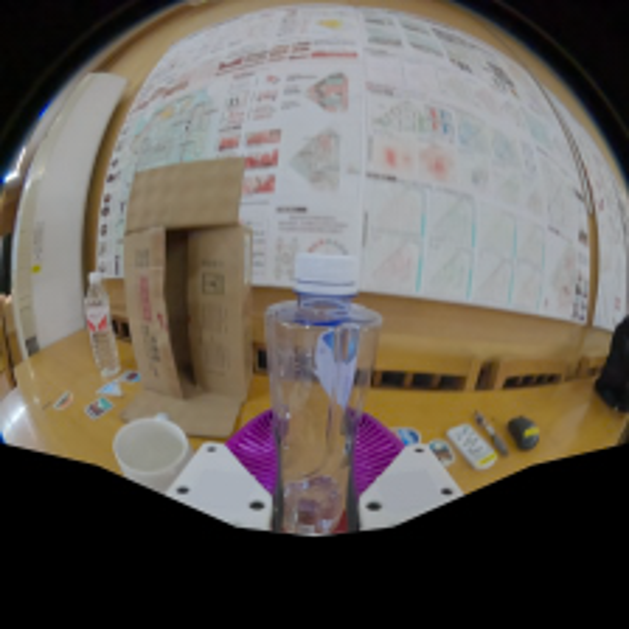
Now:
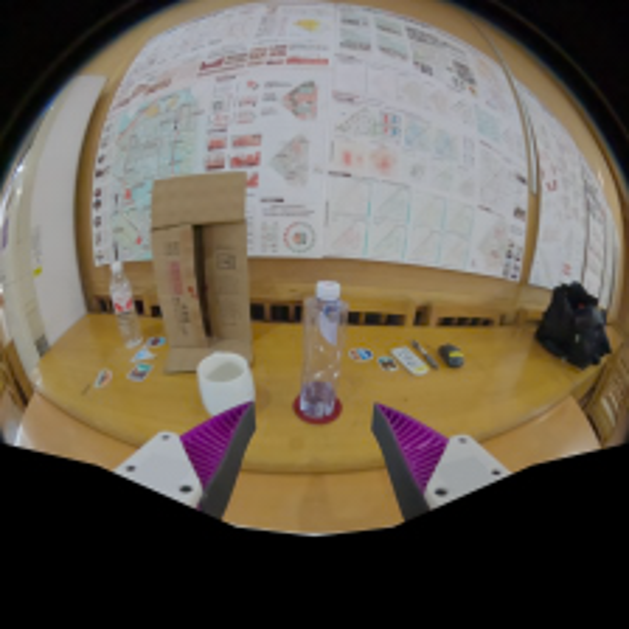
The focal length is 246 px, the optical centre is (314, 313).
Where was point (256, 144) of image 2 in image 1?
[275, 141]
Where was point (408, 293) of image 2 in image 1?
[472, 346]
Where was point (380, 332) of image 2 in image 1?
[430, 401]
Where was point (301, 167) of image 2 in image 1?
[331, 166]
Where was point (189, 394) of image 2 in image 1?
hidden
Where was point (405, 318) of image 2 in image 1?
[466, 381]
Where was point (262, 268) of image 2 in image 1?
[276, 302]
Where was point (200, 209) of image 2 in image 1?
[181, 206]
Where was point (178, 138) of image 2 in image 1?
[188, 139]
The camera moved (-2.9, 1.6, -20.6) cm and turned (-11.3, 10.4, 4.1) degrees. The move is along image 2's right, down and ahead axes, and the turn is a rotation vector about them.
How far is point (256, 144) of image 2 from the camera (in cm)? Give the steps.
Same point in image 1: (275, 141)
Lens distortion: too large to triangulate
Depth ≈ 53.2 cm
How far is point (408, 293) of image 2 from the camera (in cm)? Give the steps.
Same point in image 1: (472, 346)
Lens distortion: too large to triangulate
Depth ≈ 75.0 cm
